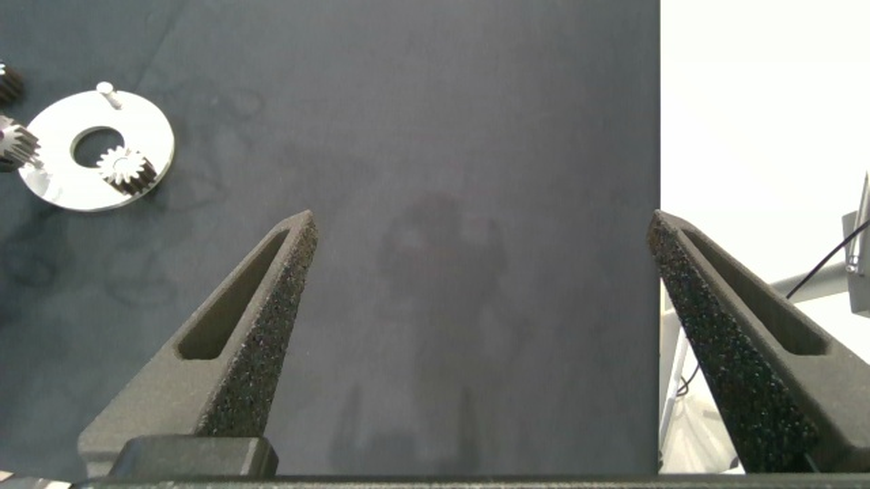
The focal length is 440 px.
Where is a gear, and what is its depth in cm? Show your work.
Location: (128, 174)
Opposite edges: (113, 185), (143, 155)
Size in pixels = √((143 − 113)² + (185 − 155)²) = 42 px
Actual size ≈ 3.9 cm
Distance from the camera = focal length × actual size / size in pixels = 440 × 3.9 / 42 = 40.9 cm
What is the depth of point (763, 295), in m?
0.09
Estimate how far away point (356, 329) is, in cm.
43.4
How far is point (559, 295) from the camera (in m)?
0.47
